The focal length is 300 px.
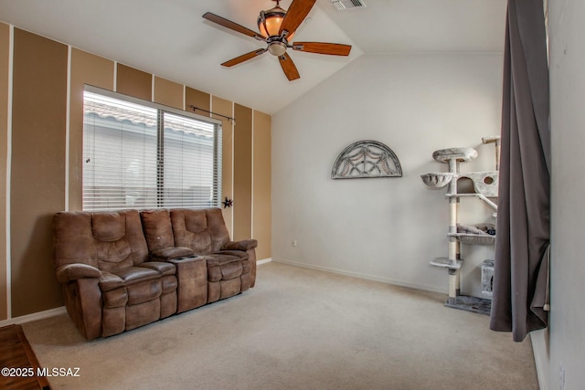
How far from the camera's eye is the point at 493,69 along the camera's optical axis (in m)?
3.42

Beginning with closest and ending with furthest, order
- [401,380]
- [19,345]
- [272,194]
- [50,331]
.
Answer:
[19,345] < [401,380] < [50,331] < [272,194]

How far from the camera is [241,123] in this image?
5.10m

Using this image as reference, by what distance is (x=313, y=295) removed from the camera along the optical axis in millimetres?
3654

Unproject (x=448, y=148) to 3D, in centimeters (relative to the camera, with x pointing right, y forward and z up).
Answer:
(188, 359, 56)

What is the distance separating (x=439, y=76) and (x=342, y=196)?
2.09 meters

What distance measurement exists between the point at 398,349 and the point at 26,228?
3620 millimetres

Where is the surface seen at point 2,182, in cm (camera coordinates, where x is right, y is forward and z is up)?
(-273, 279, 12)

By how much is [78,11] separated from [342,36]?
294 cm

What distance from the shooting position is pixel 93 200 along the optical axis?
3383 mm

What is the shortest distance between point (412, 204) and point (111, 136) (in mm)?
3903

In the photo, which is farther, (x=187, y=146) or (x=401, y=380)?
(x=187, y=146)

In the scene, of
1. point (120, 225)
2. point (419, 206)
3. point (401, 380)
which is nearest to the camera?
point (401, 380)

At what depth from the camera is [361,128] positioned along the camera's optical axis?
4504 mm

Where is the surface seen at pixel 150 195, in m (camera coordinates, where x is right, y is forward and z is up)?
(-1.87, 3.91, 0.00)

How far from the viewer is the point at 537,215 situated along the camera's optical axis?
5.07ft

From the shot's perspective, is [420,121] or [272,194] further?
[272,194]

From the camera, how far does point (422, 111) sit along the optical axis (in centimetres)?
397

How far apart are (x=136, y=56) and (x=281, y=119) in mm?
2594

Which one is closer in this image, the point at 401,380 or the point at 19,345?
the point at 19,345

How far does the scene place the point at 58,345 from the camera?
7.95 ft

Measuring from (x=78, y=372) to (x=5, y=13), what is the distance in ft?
10.4

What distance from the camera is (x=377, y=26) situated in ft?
11.5
